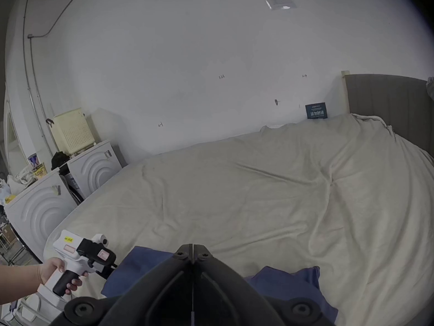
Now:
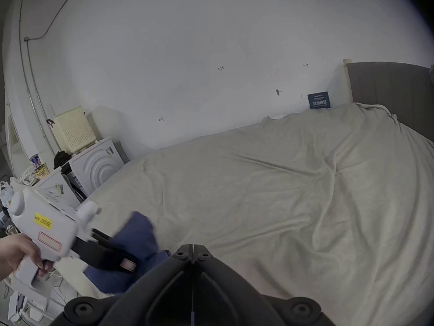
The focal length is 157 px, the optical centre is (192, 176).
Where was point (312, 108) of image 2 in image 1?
[309, 118]
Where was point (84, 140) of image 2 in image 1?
[83, 141]
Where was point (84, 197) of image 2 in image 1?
[81, 199]
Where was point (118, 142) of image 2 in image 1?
[116, 146]
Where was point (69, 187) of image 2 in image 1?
[67, 188]
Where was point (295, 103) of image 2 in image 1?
[293, 113]
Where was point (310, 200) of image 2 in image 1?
[306, 208]
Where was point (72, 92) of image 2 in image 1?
[72, 93]
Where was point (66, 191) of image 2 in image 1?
[63, 192]
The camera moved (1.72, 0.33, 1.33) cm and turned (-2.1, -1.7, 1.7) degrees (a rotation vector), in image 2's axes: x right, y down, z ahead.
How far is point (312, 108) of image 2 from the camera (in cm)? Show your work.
Same point in image 1: (309, 118)
Lens distortion: too large to triangulate
Depth by eye ~ 85.8 cm
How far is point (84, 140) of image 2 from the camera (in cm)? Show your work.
Same point in image 1: (83, 141)
Lens distortion: too large to triangulate
Depth by eye ~ 141.9 cm
